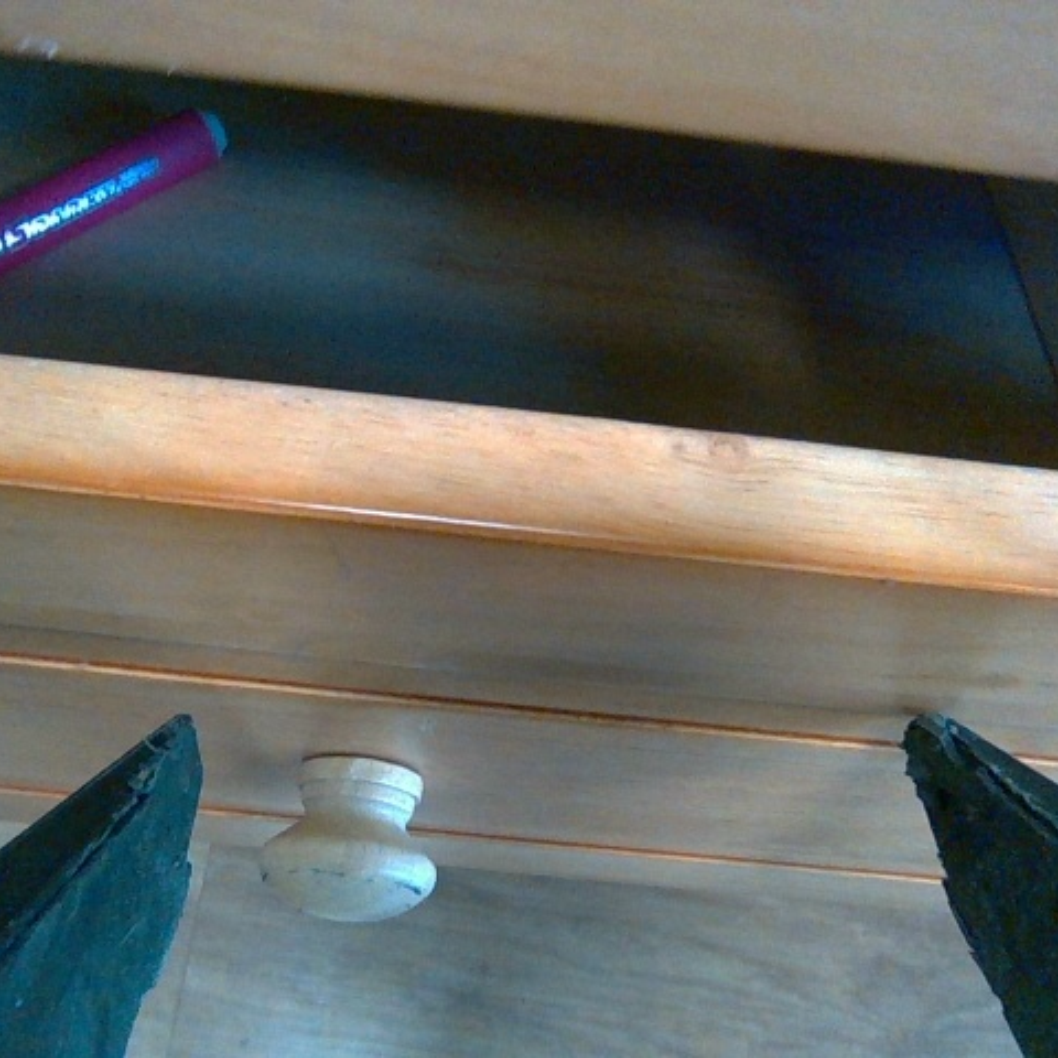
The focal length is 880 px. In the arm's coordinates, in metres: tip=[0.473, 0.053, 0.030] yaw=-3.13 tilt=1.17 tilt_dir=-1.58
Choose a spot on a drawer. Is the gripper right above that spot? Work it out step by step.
Drawer: pixel (649, 640)
Where the gripper would land: (541, 736)
Error right in the picture ~ 0.007 m
Error up in the picture ~ 0.000 m
Picture right, in the arm's axes = (cos(yaw), sin(yaw)) = (cos(-3.13), sin(-3.13)) = (-1.000, -0.012)
Picture up, in the arm's axes = (-sin(yaw), cos(yaw)) = (0.012, -1.000)
Move = error right * picture right + error up * picture up = 0.007 * (-1.000, -0.012) + 0.000 * (0.012, -1.000) = (-0.007, 0.000) m
New position = tip + move = (0.473, 0.053) + (-0.007, 0.000) = (0.466, 0.053) m
Length of the move = sqrt((-0.007)**2 + 0.000**2) = 0.007 m
Lined up (within 0.02 m)? 0.007 < 0.02, so yes
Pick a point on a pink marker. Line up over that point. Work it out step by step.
Pink marker: pixel (40, 214)
Where the gripper would land: (541, 736)
Error right in the picture ~ -0.117 m
Error up in the picture ~ 0.156 m
Picture right, in the arm's axes = (cos(yaw), sin(yaw)) = (cos(-3.13), sin(-3.13)) = (-1.000, -0.012)
Picture up, in the arm's axes = (-sin(yaw), cos(yaw)) = (0.012, -1.000)
Move = error right * picture right + error up * picture up = -0.117 * (-1.000, -0.012) + 0.156 * (0.012, -1.000) = (0.119, -0.155) m
New position = tip + move = (0.473, 0.053) + (0.119, -0.155) = (0.592, -0.102) m
Length of the move = sqrt(0.119**2 + (-0.155)**2) = 0.195 m
Lined up already (within 0.02 m)? 0.195 >= 0.02, so no
